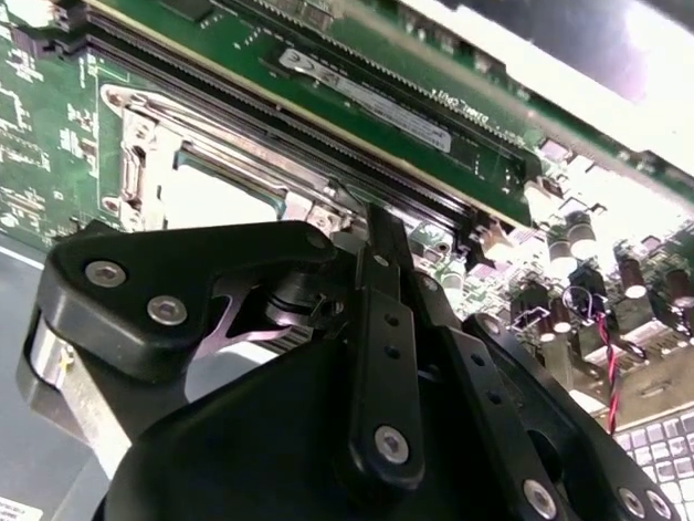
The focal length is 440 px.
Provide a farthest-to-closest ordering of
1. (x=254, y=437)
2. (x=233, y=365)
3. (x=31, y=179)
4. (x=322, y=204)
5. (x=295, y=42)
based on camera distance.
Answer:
1. (x=233, y=365)
2. (x=31, y=179)
3. (x=322, y=204)
4. (x=295, y=42)
5. (x=254, y=437)

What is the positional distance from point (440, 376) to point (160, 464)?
0.057m

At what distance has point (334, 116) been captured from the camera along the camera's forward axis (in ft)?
0.331

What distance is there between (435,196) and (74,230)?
0.170m

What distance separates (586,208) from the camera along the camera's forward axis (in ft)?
0.453

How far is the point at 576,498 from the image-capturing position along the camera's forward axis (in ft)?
0.268

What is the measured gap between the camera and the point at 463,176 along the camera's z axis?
10.9 cm

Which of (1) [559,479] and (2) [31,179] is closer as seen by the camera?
(1) [559,479]

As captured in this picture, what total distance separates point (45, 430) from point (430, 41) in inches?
8.34

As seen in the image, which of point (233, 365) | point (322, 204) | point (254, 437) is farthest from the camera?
point (233, 365)

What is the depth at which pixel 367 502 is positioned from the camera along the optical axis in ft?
0.194

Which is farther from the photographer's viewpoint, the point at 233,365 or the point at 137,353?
the point at 233,365

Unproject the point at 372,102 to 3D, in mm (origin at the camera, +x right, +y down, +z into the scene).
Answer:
(7, -40, 110)

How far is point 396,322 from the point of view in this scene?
0.299 ft

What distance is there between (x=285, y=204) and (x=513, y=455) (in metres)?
0.113

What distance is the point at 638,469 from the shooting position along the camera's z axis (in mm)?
86

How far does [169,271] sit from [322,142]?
78mm

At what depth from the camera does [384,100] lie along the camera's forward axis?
11.3 centimetres

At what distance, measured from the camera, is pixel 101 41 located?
12.8cm

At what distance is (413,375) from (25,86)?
16.7 centimetres

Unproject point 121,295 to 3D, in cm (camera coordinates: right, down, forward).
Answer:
(-3.6, 0.6, 6.9)

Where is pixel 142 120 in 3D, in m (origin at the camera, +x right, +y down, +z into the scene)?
(-0.068, -0.047, 0.144)

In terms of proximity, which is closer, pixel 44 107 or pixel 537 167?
pixel 537 167
